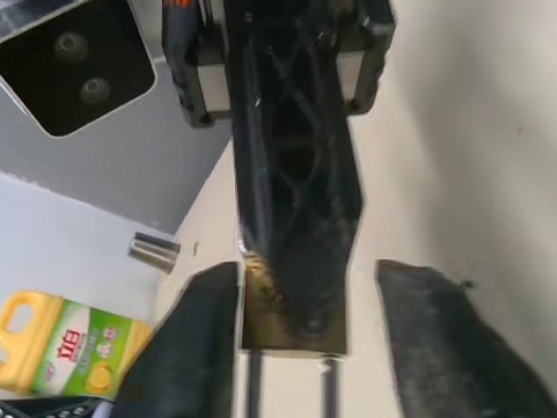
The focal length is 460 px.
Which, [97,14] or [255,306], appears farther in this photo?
[97,14]

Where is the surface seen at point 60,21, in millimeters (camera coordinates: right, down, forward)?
(-59, -51, 125)

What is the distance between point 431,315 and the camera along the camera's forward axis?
76mm

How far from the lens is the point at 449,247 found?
193mm

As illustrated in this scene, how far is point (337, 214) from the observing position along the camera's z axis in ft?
0.300

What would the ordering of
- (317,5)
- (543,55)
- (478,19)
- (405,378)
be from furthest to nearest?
(478,19) > (543,55) > (317,5) > (405,378)

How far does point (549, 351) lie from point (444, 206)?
83mm

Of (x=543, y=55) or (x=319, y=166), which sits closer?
(x=319, y=166)

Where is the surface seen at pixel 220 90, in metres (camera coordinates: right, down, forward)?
(-0.016, -0.033, 0.129)

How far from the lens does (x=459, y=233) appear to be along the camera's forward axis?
0.628 ft

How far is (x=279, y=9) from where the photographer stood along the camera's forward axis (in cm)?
10.6

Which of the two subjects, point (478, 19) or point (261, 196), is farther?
point (478, 19)

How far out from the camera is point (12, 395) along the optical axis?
50.8 centimetres

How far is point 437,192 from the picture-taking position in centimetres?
21.5

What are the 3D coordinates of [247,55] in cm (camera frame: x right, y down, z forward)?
(-0.7, -3.4, 10.3)

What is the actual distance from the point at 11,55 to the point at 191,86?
0.049m

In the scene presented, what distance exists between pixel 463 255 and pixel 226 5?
13.4 centimetres

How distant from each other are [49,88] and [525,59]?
0.184 metres

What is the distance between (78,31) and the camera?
0.129 metres

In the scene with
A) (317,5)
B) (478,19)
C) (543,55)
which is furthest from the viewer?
(478,19)

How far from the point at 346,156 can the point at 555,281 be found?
95 mm

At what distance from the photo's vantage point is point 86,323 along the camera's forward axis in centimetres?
56.7

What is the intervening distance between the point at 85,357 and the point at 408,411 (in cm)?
55.1
